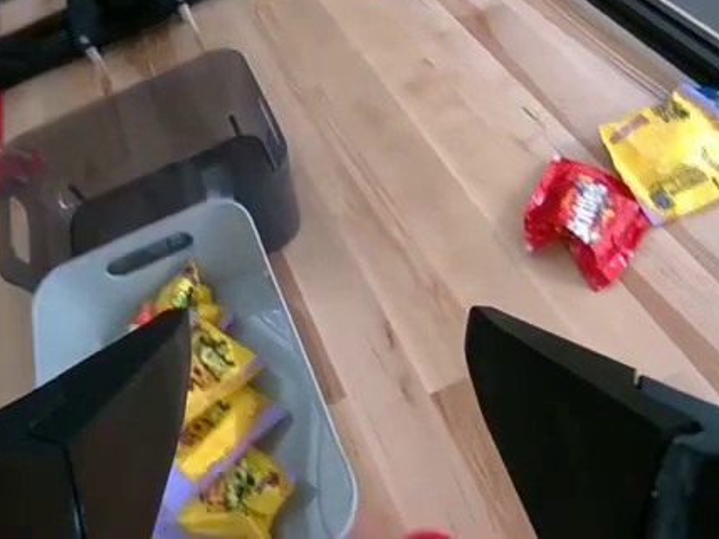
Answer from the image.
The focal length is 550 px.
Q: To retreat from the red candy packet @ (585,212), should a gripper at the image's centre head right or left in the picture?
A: left
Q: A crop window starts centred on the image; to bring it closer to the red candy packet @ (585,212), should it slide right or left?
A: right
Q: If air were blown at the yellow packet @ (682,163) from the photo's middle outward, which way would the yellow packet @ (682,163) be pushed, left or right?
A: right
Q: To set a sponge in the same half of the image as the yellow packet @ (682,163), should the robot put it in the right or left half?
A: right
